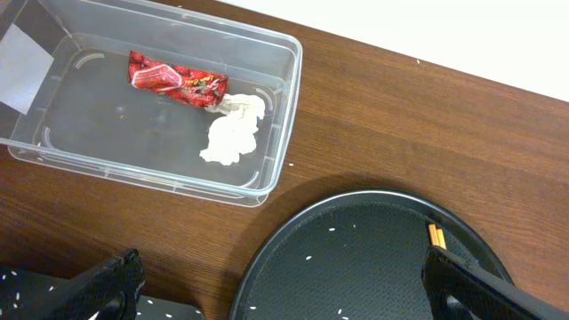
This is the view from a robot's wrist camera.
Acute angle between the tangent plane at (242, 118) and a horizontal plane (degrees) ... 13 degrees
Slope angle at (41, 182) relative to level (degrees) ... 0 degrees
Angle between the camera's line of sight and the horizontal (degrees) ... 71 degrees
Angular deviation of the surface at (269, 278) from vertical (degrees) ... 89 degrees
